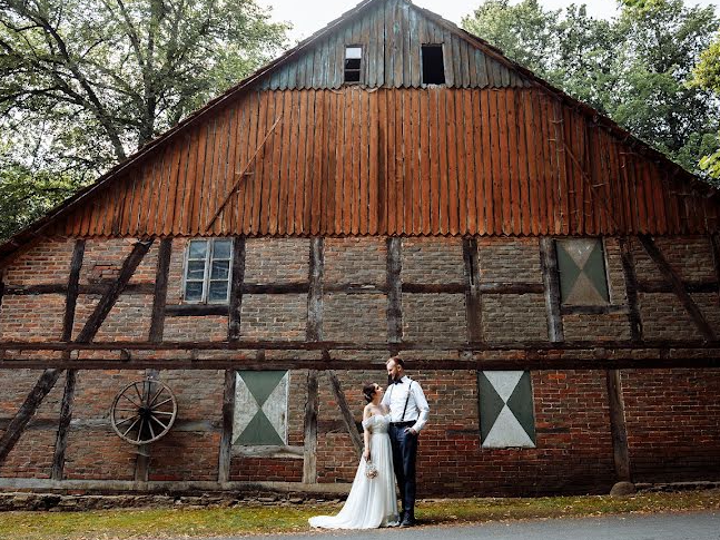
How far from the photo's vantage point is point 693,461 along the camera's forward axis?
807cm

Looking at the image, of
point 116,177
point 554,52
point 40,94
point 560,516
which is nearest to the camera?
point 560,516

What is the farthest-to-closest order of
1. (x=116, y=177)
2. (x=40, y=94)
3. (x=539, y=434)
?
(x=40, y=94), (x=116, y=177), (x=539, y=434)

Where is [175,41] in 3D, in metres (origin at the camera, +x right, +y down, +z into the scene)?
(-4.84, -6.00, 15.32)

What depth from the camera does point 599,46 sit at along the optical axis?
78.4 feet

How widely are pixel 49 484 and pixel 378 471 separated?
538cm

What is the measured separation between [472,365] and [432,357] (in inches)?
24.4

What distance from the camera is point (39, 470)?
28.3ft

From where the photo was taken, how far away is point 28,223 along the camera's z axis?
13.9m

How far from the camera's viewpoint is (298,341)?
881 centimetres

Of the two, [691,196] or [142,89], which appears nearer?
[691,196]

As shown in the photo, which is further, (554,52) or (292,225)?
(554,52)

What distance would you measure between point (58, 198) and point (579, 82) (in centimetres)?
1871

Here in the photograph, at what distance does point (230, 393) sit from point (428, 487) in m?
3.29

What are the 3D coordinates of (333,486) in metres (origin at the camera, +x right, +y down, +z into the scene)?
(-0.38, 3.16, 8.21)

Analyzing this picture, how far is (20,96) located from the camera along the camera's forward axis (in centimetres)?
1414

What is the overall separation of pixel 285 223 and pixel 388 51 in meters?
3.85

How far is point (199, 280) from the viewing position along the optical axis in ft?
30.5

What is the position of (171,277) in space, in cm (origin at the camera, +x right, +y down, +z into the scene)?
(-303, 13, 933)

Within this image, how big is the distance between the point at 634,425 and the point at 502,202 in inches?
160

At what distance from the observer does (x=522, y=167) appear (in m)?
9.56

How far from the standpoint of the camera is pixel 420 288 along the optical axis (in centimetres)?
894

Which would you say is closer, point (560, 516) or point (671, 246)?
point (560, 516)
